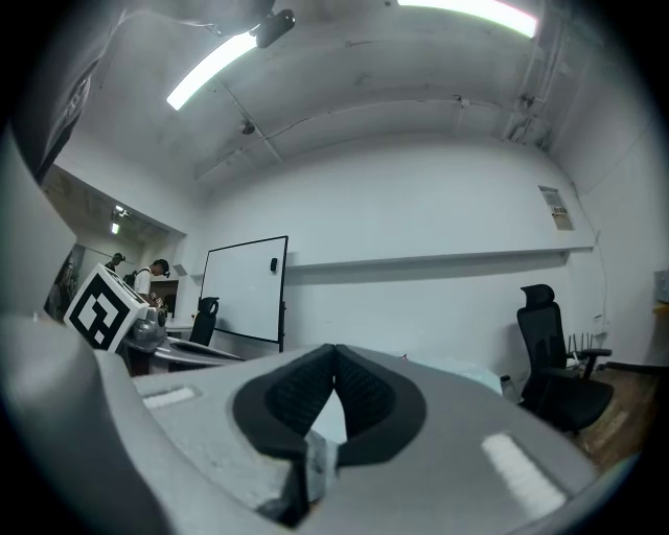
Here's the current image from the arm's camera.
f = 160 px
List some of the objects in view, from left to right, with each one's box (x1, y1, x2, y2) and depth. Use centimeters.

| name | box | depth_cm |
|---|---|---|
| black office chair | [189, 297, 218, 346] | 104.5 |
| whiteboard | [201, 236, 289, 343] | 136.5 |

